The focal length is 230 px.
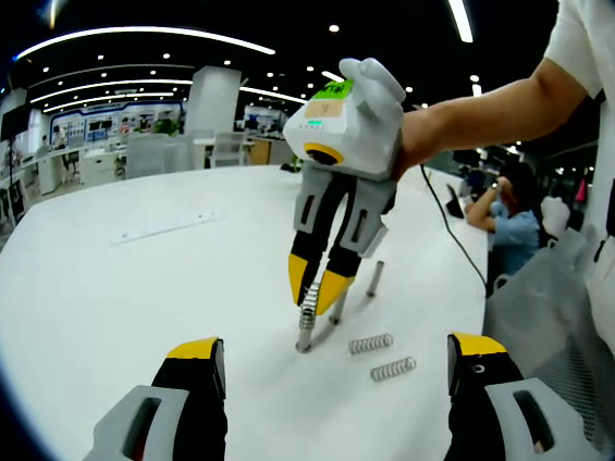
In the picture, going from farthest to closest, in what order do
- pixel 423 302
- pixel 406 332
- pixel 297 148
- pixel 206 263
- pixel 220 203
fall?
pixel 220 203, pixel 206 263, pixel 423 302, pixel 406 332, pixel 297 148

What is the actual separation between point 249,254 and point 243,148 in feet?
10.151

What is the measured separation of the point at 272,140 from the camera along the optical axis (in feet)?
14.710

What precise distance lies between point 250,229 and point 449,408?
1.561 ft

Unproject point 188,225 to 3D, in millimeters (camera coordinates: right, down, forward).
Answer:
(-269, -11, 472)

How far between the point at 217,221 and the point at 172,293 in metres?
0.261

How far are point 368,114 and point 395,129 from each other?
1.06 inches

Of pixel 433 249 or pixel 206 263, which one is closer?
pixel 206 263

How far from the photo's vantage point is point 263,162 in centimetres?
465.7

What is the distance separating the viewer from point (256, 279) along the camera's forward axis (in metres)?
0.340

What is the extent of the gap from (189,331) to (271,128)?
21.727 feet

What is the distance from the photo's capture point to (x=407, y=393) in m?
0.180

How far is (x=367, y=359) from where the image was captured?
0.225m

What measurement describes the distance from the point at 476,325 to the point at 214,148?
10.301 feet

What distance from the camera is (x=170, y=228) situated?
44.2 centimetres

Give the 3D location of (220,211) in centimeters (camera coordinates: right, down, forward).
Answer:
(-22.9, -5.0, 57.3)

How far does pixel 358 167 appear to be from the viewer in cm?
15.8

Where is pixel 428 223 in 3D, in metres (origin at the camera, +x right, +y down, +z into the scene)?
(0.421, -0.026, 0.729)

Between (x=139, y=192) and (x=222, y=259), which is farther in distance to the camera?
(x=139, y=192)

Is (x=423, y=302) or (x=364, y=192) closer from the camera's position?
(x=364, y=192)

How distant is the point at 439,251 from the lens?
0.521 metres

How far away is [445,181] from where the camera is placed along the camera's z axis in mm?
1368

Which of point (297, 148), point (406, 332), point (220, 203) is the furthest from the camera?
point (220, 203)
